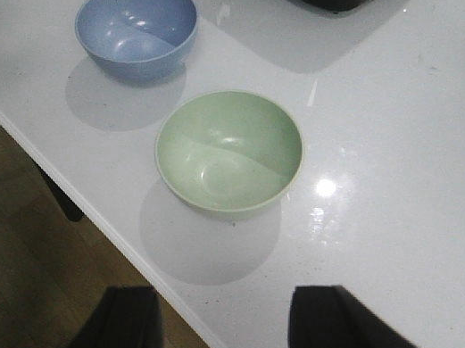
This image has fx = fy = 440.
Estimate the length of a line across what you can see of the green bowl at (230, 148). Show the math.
Actual size ≈ 12.7 cm
Edges: (172, 114), (285, 189)
Size in the image = √((285 − 172)² + (189 − 114)²) = 136 px
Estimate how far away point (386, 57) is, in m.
0.525
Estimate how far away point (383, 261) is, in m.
0.397
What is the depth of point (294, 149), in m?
0.397
